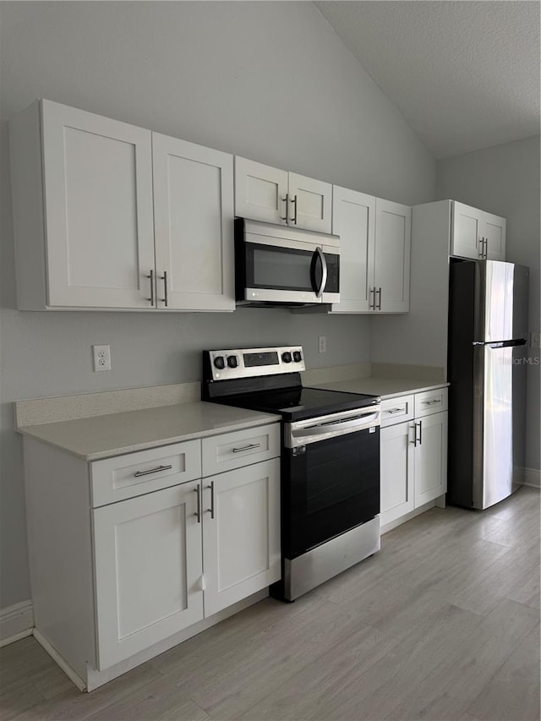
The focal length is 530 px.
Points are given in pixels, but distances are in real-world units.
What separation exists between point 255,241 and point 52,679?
200cm

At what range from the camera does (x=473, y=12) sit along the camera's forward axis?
9.86ft

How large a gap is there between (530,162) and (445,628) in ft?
10.9

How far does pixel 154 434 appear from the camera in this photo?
6.64 feet

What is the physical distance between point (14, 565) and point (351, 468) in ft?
5.21

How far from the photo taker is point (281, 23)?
3148 millimetres

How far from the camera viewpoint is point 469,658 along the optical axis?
2.06 metres

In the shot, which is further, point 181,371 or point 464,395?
point 464,395

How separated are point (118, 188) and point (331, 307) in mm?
1419

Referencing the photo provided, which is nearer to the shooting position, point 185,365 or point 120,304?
point 120,304

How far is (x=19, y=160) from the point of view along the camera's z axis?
2.05m

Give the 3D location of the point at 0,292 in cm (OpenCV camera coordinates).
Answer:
(-107, -27, 212)

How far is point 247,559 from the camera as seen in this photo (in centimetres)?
229

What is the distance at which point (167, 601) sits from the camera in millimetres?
2016

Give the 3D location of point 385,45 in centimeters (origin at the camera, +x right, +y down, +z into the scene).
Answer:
(75, -204, 345)

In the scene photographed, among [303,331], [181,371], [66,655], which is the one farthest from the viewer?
[303,331]

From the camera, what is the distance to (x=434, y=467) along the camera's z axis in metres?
3.51

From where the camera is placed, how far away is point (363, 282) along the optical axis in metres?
3.38

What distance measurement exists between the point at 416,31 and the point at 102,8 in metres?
1.92

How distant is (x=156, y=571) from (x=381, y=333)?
2.55 m

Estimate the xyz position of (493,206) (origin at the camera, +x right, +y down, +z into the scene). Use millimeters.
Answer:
(1747, -1207, 4180)

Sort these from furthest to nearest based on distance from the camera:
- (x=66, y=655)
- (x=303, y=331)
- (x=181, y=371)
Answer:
(x=303, y=331), (x=181, y=371), (x=66, y=655)

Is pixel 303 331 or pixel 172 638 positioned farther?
pixel 303 331
